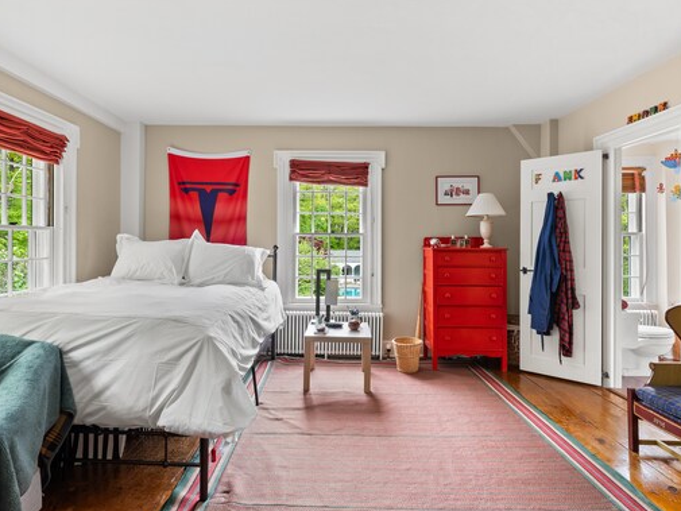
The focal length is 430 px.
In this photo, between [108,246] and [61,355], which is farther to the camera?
[108,246]

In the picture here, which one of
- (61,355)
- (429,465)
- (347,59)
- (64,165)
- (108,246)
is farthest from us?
(108,246)

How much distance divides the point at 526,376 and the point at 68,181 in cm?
464

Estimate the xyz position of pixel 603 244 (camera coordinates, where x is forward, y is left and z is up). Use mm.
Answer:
(3837, -2306, 96)

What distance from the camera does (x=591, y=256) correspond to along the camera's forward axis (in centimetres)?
387

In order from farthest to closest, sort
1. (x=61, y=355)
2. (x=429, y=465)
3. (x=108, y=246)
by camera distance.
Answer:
(x=108, y=246) > (x=429, y=465) > (x=61, y=355)

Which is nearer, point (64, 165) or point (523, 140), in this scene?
point (64, 165)

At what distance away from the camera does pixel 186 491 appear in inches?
86.0

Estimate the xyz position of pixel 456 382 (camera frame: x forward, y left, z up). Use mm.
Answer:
(3982, -1058, -1160)

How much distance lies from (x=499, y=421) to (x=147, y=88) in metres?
3.89

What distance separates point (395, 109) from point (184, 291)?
2.64m

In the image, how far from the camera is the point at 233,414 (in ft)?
6.50

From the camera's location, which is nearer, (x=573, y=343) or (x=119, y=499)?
(x=119, y=499)

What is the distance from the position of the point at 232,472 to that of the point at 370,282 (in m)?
2.83

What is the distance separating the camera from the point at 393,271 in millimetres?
4875

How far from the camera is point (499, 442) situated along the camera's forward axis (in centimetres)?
277

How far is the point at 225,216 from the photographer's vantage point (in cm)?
479

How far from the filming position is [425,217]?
16.0ft

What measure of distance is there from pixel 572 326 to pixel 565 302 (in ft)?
0.75

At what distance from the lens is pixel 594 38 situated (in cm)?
284

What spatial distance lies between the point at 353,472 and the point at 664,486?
5.32ft

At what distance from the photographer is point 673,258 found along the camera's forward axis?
5025mm

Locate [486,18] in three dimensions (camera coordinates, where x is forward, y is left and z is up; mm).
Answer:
(2551, -857, 1401)
